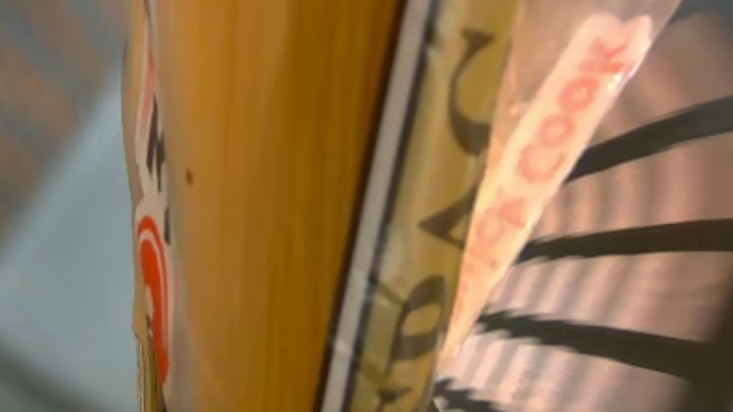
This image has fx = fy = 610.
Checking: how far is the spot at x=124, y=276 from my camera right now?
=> 34.4 centimetres
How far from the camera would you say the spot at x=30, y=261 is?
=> 33.7 centimetres
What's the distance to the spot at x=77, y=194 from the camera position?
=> 34.4 centimetres
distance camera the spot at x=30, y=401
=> 32.6 centimetres
